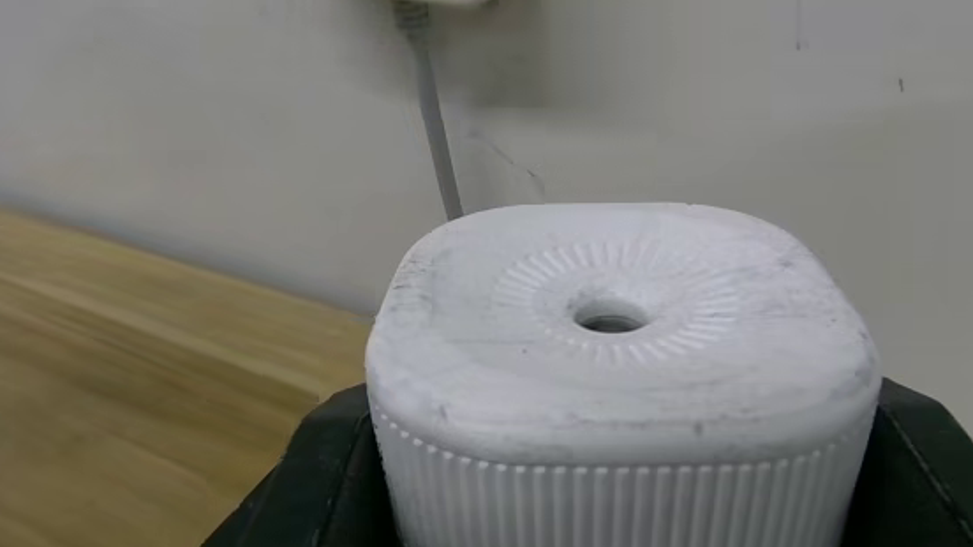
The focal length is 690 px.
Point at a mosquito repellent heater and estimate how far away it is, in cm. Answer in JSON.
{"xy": [617, 422], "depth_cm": 6.2}
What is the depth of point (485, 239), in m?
0.098
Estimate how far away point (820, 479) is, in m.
0.067
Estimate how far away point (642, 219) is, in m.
0.102
